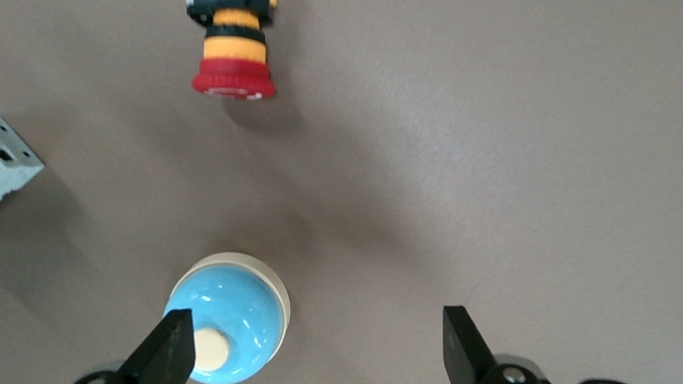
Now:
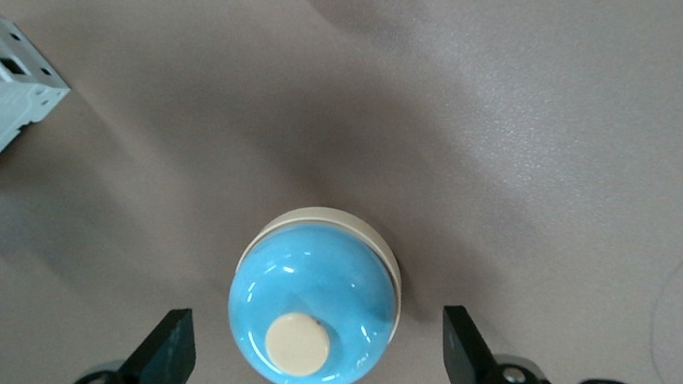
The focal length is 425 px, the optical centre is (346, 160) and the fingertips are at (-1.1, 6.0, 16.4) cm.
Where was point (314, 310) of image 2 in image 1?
[220, 326]
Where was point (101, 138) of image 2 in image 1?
[67, 202]
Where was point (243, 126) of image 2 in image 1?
[176, 195]
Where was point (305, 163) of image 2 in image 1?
[221, 220]
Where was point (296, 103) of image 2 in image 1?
[214, 179]
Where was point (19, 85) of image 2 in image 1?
[8, 169]
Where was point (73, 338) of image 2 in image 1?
[38, 355]
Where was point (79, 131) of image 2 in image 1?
[50, 197]
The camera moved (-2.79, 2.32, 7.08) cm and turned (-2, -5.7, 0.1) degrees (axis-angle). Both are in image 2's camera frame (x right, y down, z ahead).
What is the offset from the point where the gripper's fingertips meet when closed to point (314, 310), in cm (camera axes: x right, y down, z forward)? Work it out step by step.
Same point in image 1: (220, 326)
Lens distortion: small
With the camera's turn undone = (220, 326) rotated by (2, 5.7, -0.1) degrees = (266, 306)
Shift in x = 266 - 314 = -48 px
Pixels from centre = 266 - 346 = -80 px
Depth = (focal length * move right - pixels from centre * move ahead) / shift = (425 * (-2.79) - (-80) * 7.08) / (-48) = (-1185.75 - (-566.4)) / (-48) = -619.35 / (-48) = 12.9 cm
Right of the camera = (x - centre x) * depth / focal length = (314 - 346) * 12.9 / 425 = -1.0 cm
Down from the camera = (y - centre y) * depth / focal length = (310 - 160) * 12.9 / 425 = 4.6 cm
From the fingertips = (right, down, depth) - fingertips = (-1.0, 4.6, 12.9) - (-1.1, 6.0, 16.4) = (0.1, -1.4, -3.5) cm
Is that point where the fingertips would close? maybe
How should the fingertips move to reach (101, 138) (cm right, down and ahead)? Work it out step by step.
Same point in image 1: (67, 202)
Lens distortion: small
With the camera's turn undone = (67, 202) rotated by (2, 5.7, -0.1) degrees = (125, 186)
Shift in y = 186 - 138 = 48 px
Pixels from centre = 186 - 160 = 26 px
Depth = (focal length * move down - pixels from centre * move ahead) / shift = (425 * 2.32 - 26 * 7.08) / 48 = (986 - 184.08) / 48 = 801.92 / 48 = 16.7 cm
Right of the camera = (x - centre x) * depth / focal length = (101 - 346) * 16.7 / 425 = -9.6 cm
Down from the camera = (y - centre y) * depth / focal length = (138 - 160) * 16.7 / 425 = -0.9 cm
From the fingertips = (right, down, depth) - fingertips = (-9.6, -0.9, 16.7) - (-1.1, 6.0, 16.4) = (-8.5, -6.9, 0.3) cm
Is that point where the fingertips would close? no
